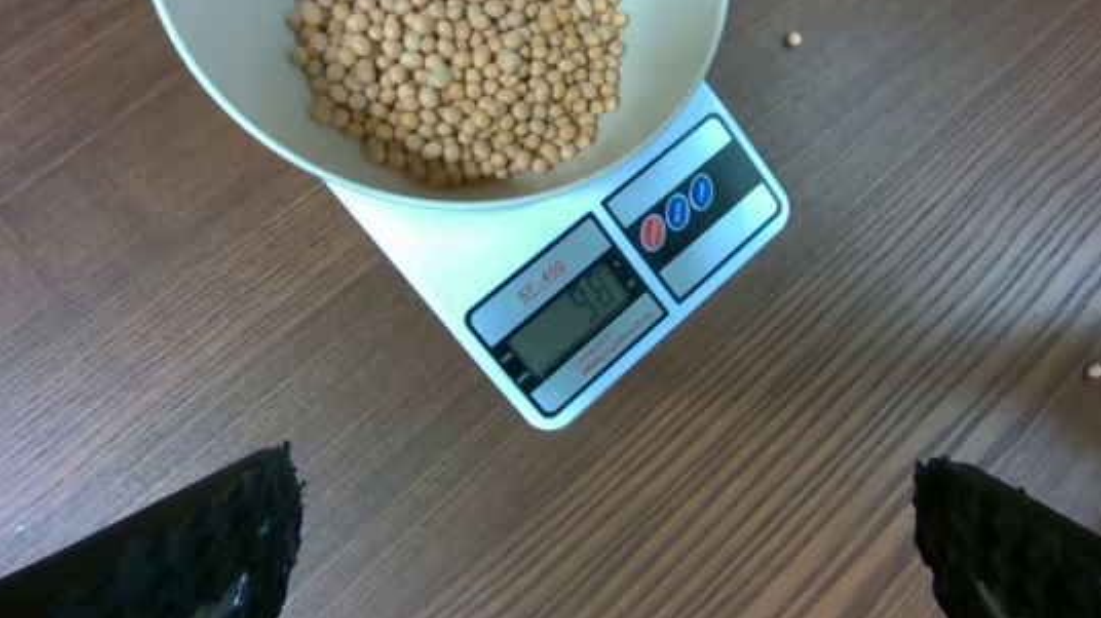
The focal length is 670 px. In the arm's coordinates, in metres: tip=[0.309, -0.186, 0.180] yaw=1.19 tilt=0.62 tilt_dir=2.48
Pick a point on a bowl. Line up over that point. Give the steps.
Bowl: at (198, 72)
Spot straight below the gripper: (534, 398)
Error right in the image ≈ -0.095 m
Error up in the image ≈ 0.088 m
Image right, in the arm's axes = (cos(yaw), sin(yaw)) = (cos(1.19), sin(1.19)) = (0.372, 0.928)
Image up, in the arm's axes = (-sin(yaw), cos(yaw)) = (-0.928, 0.372)
Move = error right * image right + error up * image up = -0.095 * (0.372, 0.928) + 0.088 * (-0.928, 0.372) = (-0.117, -0.055) m
Goal = tip + move = (0.309, -0.186) + (-0.117, -0.055) = (0.192, -0.241) m
Length of the move = sqrt((-0.117)^2 + (-0.055)^2) = 0.129 m
Lined up before moving (within 0.02 m)? 0.129 >= 0.02, so no
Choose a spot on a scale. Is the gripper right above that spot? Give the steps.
Scale: at (742, 224)
Spot straight below the gripper: (534, 398)
Error right in the image ≈ 0.089 m
Error up in the image ≈ 0.076 m
Image right, in the arm's axes = (cos(yaw), sin(yaw)) = (cos(1.19), sin(1.19)) = (0.372, 0.928)
Image up, in the arm's axes = (-sin(yaw), cos(yaw)) = (-0.928, 0.372)
Move = error right * image right + error up * image up = 0.089 * (0.372, 0.928) + 0.076 * (-0.928, 0.372) = (-0.037, 0.111) m
Goal = tip + move = (0.309, -0.186) + (-0.037, 0.111) = (0.272, -0.075) m
Length of the move = sqrt((-0.037)^2 + 0.111^2) = 0.117 m
Lined up (within 0.02 m)? 0.117 >= 0.02, so no
